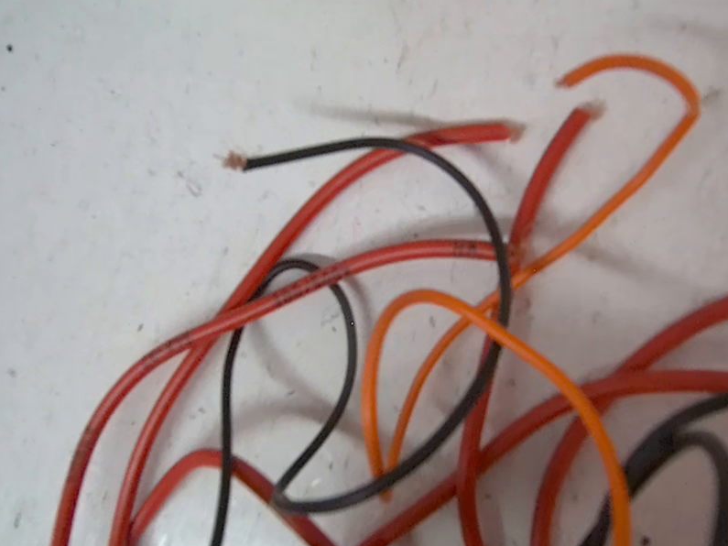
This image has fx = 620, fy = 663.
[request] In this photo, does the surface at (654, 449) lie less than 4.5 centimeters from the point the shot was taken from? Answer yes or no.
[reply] no
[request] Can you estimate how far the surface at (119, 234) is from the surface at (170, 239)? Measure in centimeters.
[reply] 1.3 centimeters
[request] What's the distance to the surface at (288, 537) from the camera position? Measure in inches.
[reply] 4.7 inches
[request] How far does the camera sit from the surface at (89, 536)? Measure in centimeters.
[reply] 13.5 centimeters
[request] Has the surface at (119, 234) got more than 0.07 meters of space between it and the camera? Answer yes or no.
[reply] yes
